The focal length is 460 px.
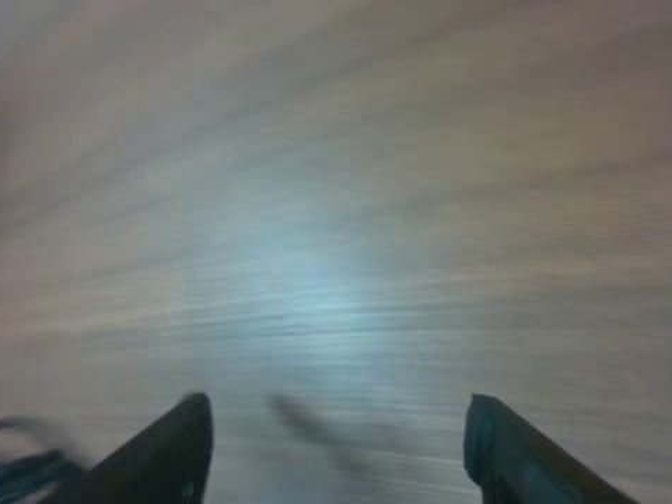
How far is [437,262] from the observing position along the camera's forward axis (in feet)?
0.808

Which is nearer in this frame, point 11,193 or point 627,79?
point 627,79

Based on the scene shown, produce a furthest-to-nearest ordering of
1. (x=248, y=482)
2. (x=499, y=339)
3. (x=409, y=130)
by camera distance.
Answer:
(x=248, y=482) → (x=409, y=130) → (x=499, y=339)

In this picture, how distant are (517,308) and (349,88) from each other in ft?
0.574

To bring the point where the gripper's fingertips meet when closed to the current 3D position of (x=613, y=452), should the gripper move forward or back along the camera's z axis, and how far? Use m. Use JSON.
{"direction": "forward", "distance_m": 0.095}

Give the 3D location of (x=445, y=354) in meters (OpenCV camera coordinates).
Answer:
(0.057, 0.054, 0.236)

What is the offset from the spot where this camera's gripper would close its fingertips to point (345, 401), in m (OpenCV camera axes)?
(0.004, 0.052, 0.168)

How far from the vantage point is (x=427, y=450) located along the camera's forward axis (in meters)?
0.233

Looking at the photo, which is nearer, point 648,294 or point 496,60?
point 648,294

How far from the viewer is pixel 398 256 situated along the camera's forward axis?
25.9 centimetres

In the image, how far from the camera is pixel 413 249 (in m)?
0.255

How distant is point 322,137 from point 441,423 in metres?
0.190

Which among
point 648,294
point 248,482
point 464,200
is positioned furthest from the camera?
point 248,482

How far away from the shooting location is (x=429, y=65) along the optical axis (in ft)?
0.882

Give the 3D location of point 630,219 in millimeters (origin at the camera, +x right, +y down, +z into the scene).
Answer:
(133, -15, 200)

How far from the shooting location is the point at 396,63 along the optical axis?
0.281 meters

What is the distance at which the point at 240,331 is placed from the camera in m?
0.314

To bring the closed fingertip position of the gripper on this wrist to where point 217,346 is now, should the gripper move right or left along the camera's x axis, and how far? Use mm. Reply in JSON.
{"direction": "left", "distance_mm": 85}

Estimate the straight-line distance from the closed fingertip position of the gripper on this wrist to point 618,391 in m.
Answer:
0.157

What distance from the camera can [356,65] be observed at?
29.8cm

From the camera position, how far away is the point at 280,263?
0.999 feet

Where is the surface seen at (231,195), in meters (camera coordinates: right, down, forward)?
(-0.077, -0.042, 0.340)

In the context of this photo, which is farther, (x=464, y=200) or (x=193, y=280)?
(x=193, y=280)

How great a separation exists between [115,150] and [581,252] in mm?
410

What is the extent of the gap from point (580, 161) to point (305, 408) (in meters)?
0.203

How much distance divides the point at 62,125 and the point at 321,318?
410 mm

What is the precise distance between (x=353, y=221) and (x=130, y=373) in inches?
9.05
